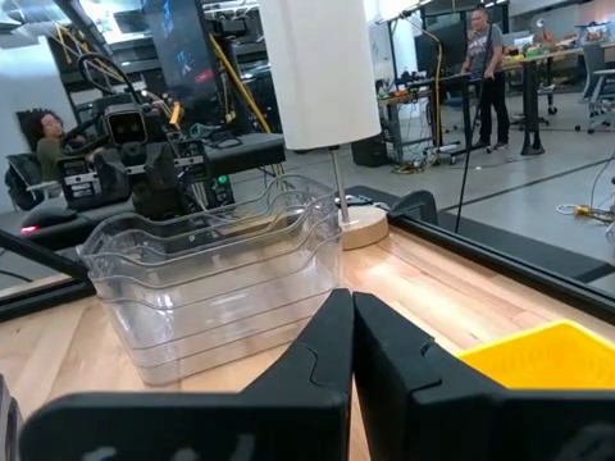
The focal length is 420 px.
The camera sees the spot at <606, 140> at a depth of 365.9 cm.
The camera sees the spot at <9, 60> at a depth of 443.4 cm.
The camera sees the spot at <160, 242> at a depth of 50.4 cm.
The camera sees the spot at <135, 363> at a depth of 40.7 cm.
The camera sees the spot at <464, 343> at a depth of 39.0 cm.
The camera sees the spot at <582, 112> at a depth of 425.1 cm.
